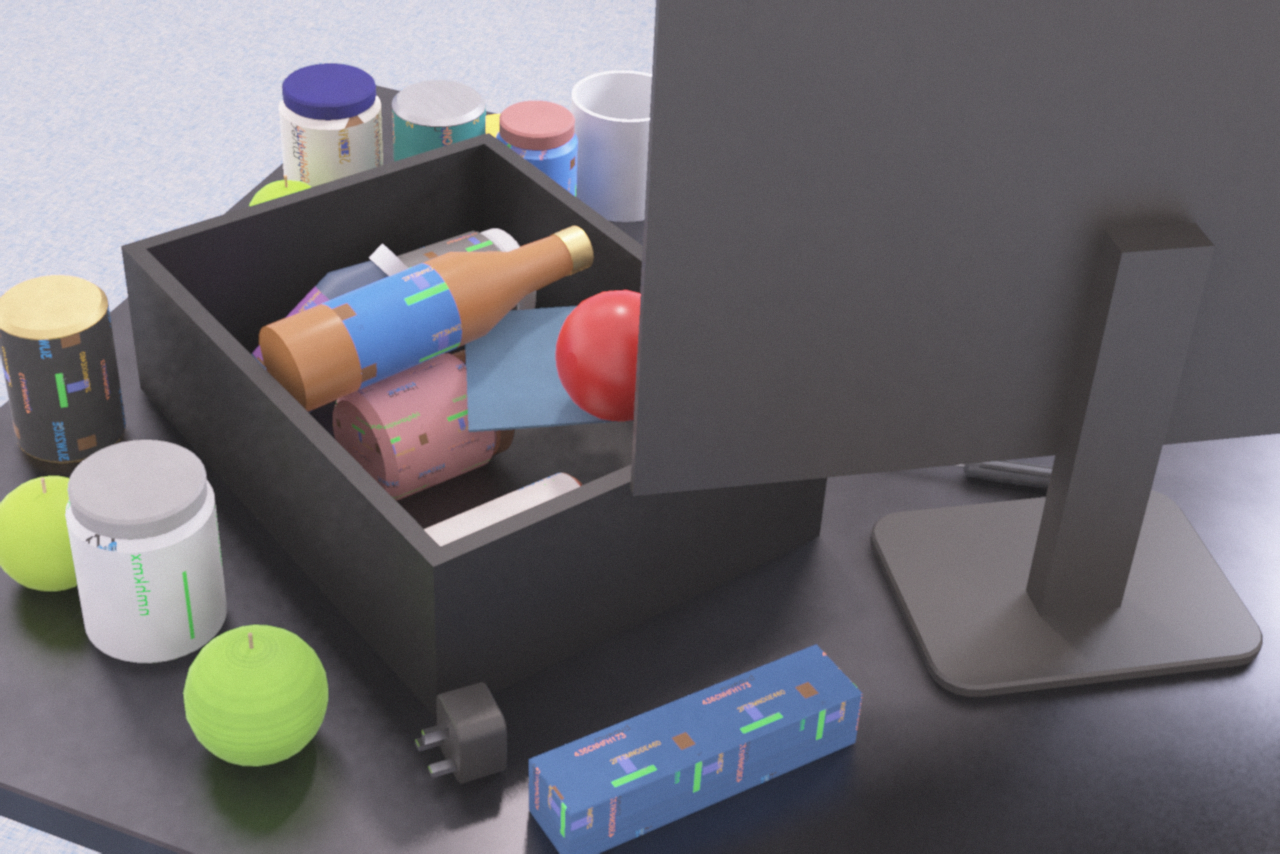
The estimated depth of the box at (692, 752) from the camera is 1.1 m.
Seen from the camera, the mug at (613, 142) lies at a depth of 1.6 m.
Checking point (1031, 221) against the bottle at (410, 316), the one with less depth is point (1031, 221).
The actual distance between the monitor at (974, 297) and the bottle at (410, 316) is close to 0.4 m.
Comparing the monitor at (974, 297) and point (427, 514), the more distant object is point (427, 514).
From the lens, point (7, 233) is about 3.2 m away.
